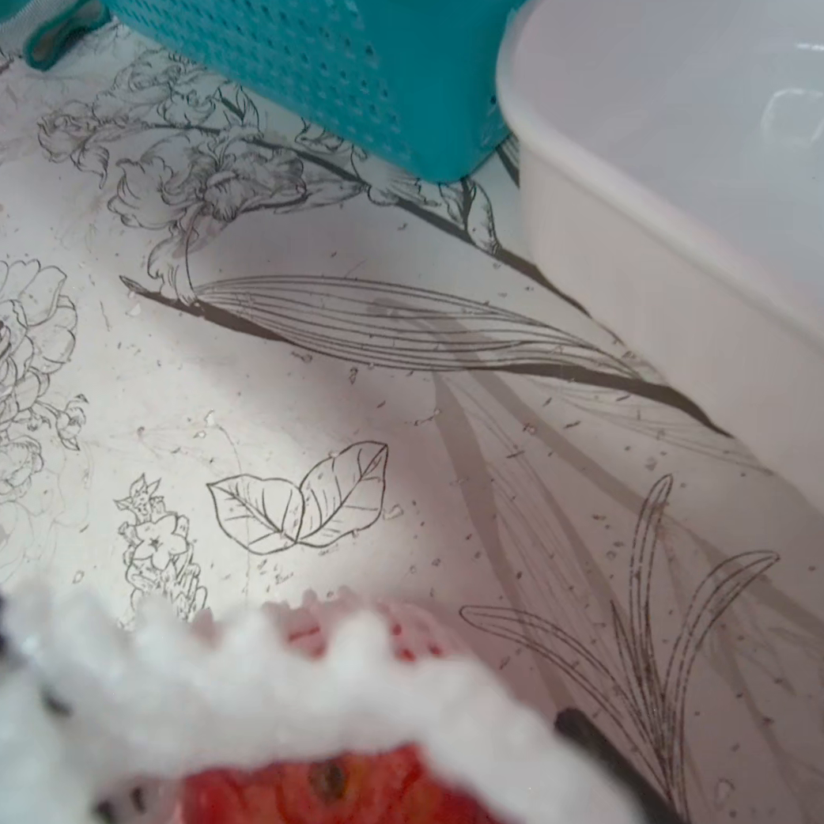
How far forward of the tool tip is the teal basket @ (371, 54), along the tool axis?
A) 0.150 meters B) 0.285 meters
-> A
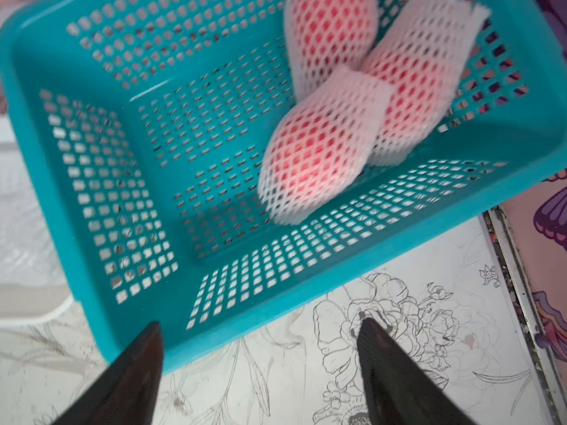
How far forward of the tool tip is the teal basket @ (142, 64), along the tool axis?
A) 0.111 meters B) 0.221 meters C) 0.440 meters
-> B
